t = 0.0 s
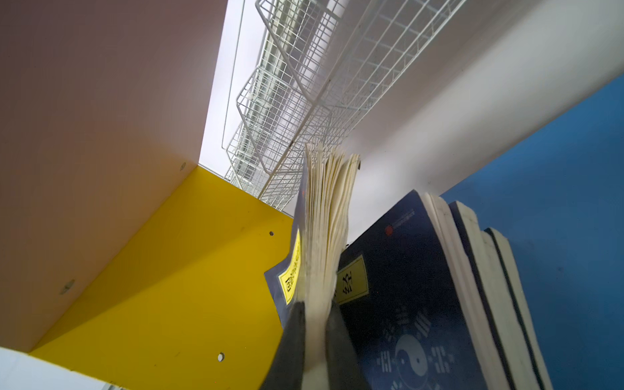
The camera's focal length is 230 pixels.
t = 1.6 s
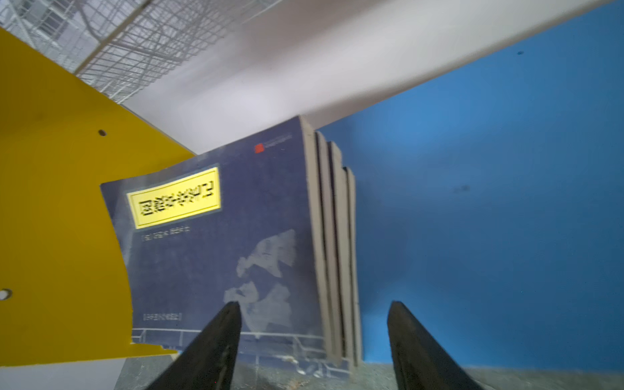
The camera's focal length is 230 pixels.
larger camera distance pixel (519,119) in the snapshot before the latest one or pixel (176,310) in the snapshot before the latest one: pixel (519,119) in the snapshot before the latest one
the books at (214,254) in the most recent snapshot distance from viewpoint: 15.7 centimetres
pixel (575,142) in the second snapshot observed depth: 13.4 centimetres
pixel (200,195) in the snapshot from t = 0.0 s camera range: 27.4 centimetres
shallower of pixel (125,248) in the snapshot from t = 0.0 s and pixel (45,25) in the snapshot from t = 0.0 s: pixel (45,25) in the snapshot from t = 0.0 s
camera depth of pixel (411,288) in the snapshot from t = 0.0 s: 12.7 centimetres
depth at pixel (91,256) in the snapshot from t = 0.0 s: 16.8 centimetres
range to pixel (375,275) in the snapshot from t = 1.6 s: 16.1 centimetres
